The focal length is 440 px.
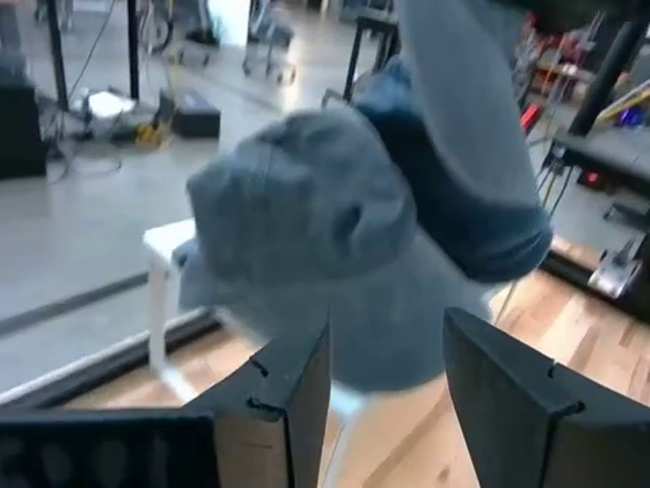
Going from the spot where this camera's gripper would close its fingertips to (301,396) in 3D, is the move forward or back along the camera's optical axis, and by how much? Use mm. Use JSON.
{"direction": "back", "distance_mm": 39}

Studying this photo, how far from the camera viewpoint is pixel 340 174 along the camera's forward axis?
0.836 ft

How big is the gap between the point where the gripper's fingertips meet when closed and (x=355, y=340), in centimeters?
15.3

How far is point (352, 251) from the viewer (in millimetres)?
259

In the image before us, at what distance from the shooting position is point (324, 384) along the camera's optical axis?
0.092 m

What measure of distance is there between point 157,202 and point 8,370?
1113 mm

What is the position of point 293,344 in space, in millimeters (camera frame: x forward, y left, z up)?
(83, 6, -19)

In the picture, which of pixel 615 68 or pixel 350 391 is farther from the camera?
pixel 615 68

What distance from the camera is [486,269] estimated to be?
14.91 inches

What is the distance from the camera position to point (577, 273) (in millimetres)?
656

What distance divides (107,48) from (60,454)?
172.78 inches

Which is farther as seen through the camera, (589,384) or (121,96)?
(121,96)

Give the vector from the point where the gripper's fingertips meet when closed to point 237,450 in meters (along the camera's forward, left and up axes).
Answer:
(-0.065, 0.025, 0.000)

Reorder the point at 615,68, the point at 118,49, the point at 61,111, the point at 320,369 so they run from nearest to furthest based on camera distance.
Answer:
the point at 320,369 → the point at 615,68 → the point at 61,111 → the point at 118,49

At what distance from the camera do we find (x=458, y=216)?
0.368 m

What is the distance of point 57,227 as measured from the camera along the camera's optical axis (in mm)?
2109

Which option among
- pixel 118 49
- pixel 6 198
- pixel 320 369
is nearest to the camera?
pixel 320 369

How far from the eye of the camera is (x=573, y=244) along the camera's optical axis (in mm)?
724

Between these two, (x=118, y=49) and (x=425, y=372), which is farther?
(x=118, y=49)

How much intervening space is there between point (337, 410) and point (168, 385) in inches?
9.31

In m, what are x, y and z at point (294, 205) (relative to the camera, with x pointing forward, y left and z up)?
(0.261, 0.018, 0.023)

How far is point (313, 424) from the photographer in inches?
3.19

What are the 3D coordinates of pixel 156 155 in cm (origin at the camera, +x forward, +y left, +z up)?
(280.2, 104.9, 55.4)

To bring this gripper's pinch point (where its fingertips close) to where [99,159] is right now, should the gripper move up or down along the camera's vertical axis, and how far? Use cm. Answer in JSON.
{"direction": "up", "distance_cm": 52.6}

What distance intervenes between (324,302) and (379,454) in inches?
8.00

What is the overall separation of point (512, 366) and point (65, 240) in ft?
7.532

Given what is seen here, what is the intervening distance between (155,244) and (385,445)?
0.266 m
